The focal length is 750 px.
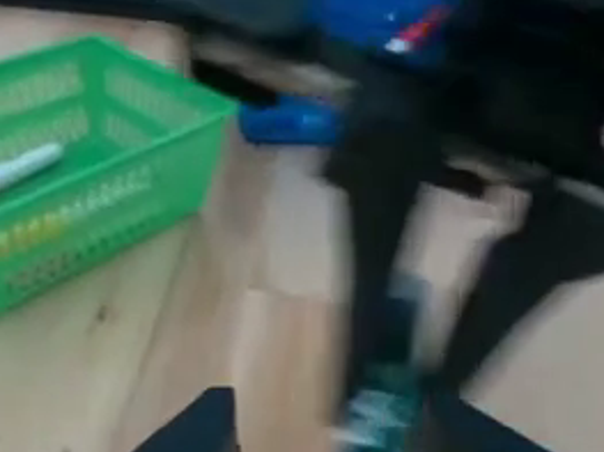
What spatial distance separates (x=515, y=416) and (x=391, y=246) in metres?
0.130

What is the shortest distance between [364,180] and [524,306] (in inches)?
2.01

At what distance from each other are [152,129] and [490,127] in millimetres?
230

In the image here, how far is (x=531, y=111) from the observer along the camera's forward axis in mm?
188

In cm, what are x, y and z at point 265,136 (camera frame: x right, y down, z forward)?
(-2.2, -5.0, 43.0)

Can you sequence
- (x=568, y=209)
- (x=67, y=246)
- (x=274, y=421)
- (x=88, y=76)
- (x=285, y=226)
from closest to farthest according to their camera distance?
(x=568, y=209) < (x=274, y=421) < (x=67, y=246) < (x=285, y=226) < (x=88, y=76)

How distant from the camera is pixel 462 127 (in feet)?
0.627

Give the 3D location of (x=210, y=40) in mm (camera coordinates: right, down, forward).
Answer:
(-23, -46, 190)

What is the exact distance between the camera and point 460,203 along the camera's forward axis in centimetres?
40.1

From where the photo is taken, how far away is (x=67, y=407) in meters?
0.265

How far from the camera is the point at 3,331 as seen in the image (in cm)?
29.3

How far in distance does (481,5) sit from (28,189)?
0.267 metres

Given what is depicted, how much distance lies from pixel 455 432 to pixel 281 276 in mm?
250

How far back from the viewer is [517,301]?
188mm

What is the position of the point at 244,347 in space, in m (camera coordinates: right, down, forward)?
(-0.024, 0.049, 0.299)

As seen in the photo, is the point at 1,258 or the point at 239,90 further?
the point at 1,258

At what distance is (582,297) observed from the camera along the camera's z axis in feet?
1.129

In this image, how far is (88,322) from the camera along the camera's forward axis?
0.303m

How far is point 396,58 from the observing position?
194 mm

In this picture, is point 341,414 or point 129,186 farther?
point 129,186

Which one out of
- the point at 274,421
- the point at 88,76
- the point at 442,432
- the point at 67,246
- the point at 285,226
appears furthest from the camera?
the point at 88,76

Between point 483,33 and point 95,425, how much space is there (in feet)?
0.598
